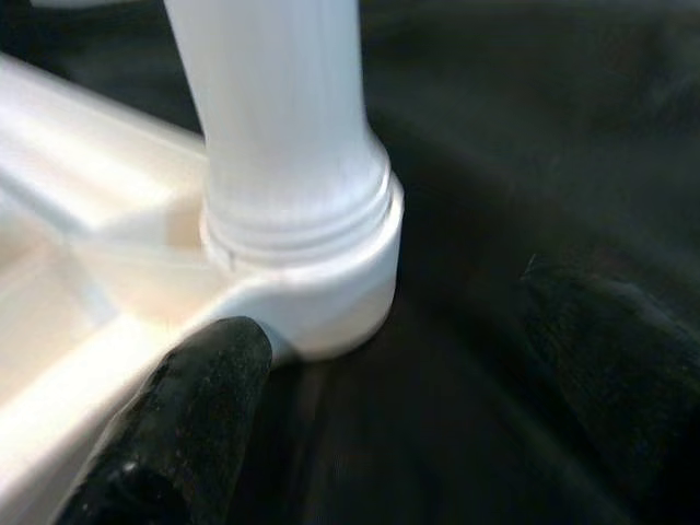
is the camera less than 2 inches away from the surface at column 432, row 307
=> no
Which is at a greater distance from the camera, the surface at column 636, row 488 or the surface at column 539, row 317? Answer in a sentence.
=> The farther one is the surface at column 539, row 317.
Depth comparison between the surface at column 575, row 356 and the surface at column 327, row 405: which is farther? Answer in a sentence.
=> That's the surface at column 327, row 405.
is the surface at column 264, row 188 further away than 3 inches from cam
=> yes
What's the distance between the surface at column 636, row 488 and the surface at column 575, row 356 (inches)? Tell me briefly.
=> Somewhere around 0.9 inches.
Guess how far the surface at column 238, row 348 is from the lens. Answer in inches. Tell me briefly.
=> Approximately 3.2 inches.
